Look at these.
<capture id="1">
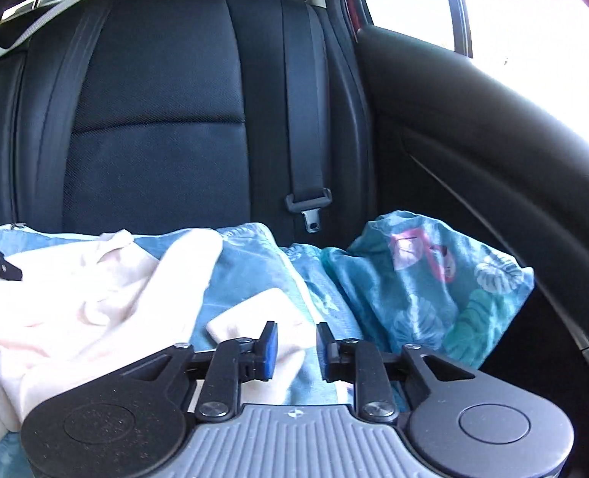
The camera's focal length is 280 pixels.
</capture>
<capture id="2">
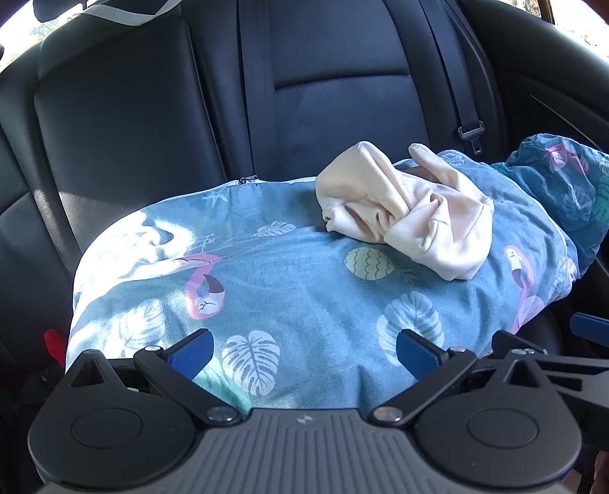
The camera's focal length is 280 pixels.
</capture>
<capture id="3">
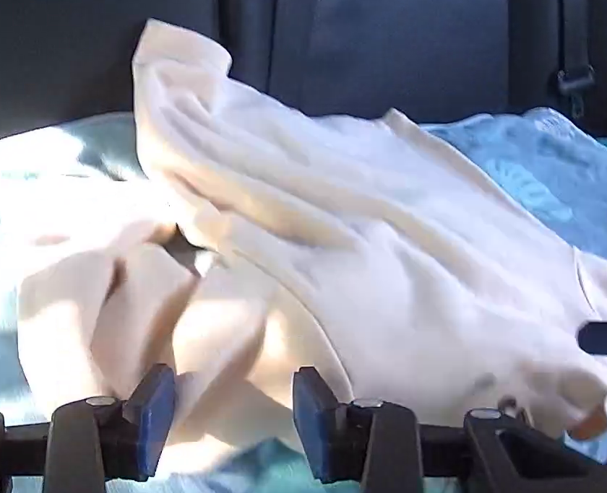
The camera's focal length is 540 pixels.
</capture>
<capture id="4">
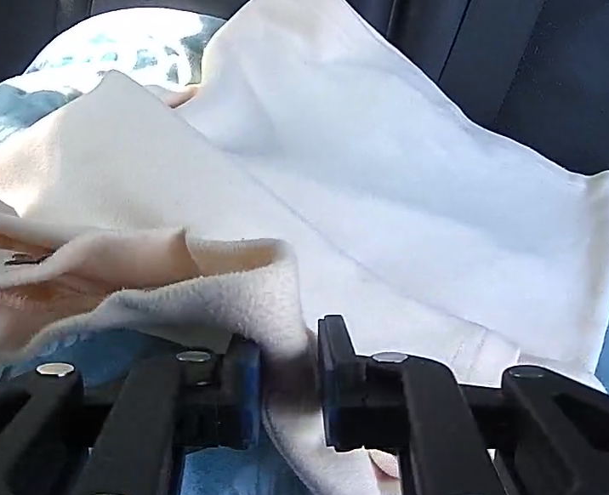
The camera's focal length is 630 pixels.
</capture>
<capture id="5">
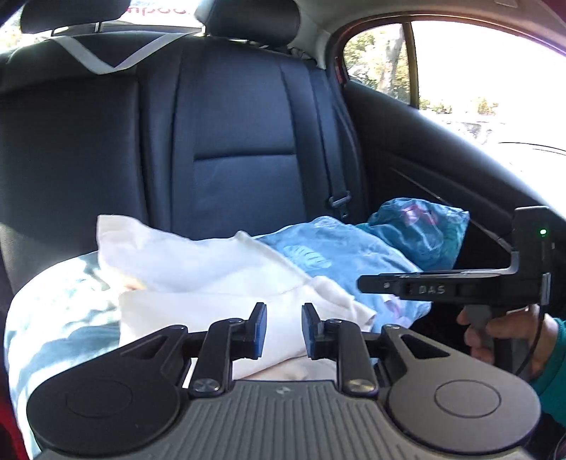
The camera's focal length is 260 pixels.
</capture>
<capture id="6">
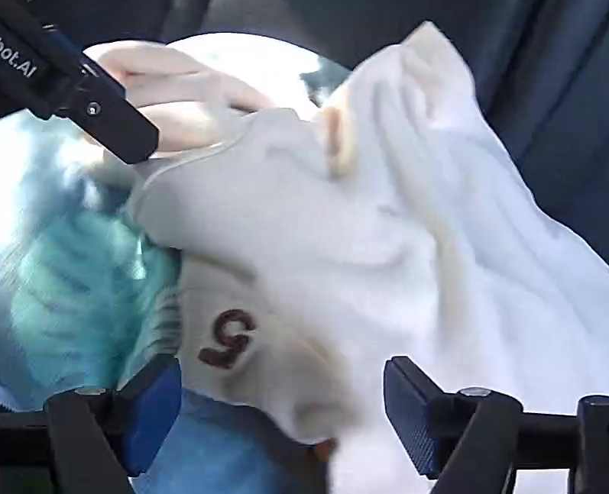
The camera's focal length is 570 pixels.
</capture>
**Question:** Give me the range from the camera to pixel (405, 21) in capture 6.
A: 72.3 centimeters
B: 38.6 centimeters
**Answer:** B

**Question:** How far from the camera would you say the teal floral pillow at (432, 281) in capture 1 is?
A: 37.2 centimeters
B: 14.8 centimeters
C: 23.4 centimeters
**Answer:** C

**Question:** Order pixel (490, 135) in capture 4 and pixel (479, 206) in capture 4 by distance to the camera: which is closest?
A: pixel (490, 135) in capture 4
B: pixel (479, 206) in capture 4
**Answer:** B

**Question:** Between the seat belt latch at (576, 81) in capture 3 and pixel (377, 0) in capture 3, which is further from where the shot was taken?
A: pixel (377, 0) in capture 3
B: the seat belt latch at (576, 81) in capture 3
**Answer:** B

